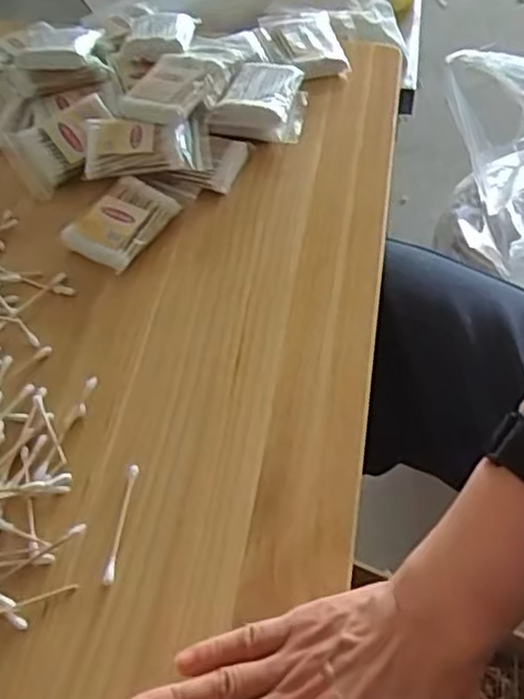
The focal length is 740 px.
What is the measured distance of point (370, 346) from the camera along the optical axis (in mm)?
492

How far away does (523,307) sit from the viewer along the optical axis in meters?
0.495

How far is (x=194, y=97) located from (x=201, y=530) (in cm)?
33.8

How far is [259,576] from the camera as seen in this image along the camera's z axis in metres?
0.406

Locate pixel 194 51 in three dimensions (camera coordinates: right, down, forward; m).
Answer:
(-0.056, -0.248, 0.627)

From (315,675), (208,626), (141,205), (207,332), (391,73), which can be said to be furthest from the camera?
(391,73)

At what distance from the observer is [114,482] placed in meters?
0.442

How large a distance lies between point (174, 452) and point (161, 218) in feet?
0.623

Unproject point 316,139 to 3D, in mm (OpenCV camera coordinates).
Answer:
(46, -176, 625)

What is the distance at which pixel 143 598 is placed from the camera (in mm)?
399

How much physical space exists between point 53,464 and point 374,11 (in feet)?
1.924

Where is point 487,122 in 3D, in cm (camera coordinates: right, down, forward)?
(30.7, -30.9, 100.6)

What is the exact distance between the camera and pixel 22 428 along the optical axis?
0.459 metres

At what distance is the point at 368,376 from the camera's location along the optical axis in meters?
0.475

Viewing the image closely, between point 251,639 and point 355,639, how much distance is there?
2.17 inches

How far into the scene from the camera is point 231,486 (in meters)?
0.435

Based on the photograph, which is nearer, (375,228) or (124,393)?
(124,393)

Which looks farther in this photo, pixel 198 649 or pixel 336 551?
pixel 336 551

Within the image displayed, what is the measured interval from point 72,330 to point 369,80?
0.346 meters

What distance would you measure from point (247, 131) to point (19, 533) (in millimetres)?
354

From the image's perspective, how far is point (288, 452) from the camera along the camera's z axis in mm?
444

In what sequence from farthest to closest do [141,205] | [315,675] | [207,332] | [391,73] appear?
[391,73]
[141,205]
[207,332]
[315,675]

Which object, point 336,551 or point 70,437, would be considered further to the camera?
point 70,437
